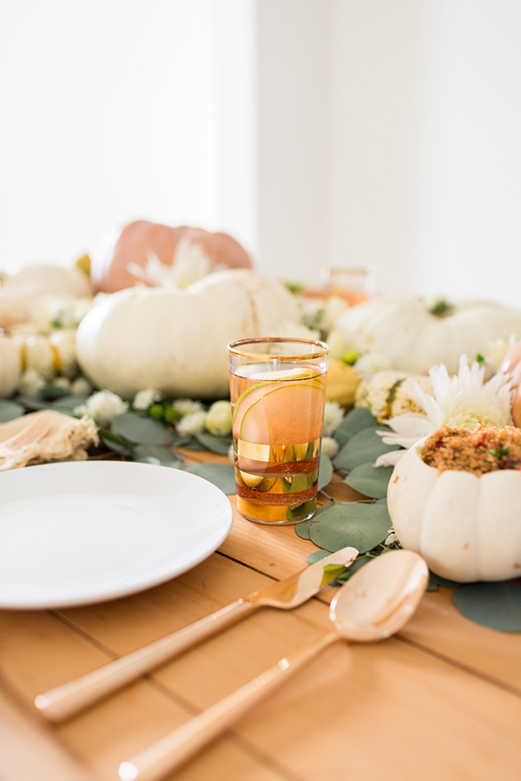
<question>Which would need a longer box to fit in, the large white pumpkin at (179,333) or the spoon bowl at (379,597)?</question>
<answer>the large white pumpkin</answer>
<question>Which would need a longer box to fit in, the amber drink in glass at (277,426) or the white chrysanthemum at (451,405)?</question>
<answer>the amber drink in glass</answer>
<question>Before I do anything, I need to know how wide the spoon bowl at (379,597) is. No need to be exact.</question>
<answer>4 centimetres</answer>
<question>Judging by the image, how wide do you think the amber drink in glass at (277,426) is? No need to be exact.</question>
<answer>6 centimetres</answer>
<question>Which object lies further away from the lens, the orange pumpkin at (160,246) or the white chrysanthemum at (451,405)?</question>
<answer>the orange pumpkin</answer>
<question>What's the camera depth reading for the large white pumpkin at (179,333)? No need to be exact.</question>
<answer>79 centimetres</answer>
